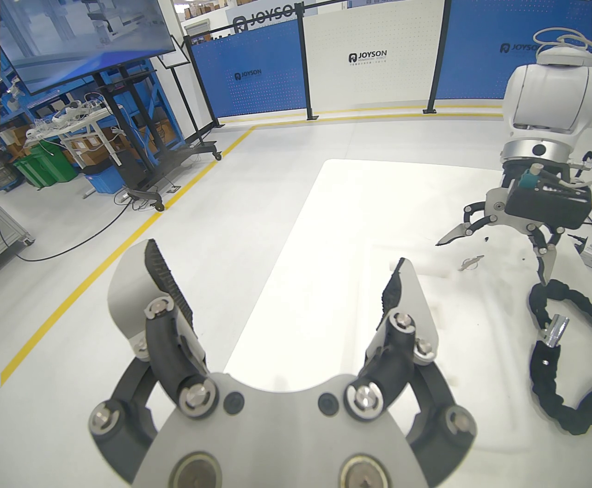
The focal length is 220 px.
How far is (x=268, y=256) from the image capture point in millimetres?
1320

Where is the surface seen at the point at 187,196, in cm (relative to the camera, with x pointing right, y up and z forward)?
(-89.4, 48.2, 204.5)

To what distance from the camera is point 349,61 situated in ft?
7.988

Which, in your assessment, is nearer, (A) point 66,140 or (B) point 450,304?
(B) point 450,304

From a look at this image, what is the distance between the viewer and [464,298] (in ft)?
1.078

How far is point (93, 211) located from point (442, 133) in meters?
3.625

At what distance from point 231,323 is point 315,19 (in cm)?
313.8

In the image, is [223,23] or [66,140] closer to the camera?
[66,140]

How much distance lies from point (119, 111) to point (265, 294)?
7.536 feet

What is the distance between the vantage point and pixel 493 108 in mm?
2277

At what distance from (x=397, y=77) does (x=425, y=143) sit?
1027 millimetres

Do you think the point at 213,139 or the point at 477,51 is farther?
the point at 213,139

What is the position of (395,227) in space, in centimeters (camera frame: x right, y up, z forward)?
(25.7, 4.9, 50.2)

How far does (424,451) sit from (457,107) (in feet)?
11.581

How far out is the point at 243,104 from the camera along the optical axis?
3195 millimetres

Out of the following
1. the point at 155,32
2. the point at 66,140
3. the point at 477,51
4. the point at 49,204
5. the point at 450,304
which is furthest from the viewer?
the point at 49,204

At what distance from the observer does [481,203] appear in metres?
0.301

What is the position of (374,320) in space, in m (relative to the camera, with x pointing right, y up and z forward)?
(0.138, -0.108, 0.330)

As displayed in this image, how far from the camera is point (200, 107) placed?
324.3 centimetres

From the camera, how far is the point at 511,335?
31.2 centimetres

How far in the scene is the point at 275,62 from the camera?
2659mm

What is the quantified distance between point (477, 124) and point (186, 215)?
9.790 feet

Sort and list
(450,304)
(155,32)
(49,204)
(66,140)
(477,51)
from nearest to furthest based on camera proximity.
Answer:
(450,304)
(155,32)
(477,51)
(66,140)
(49,204)
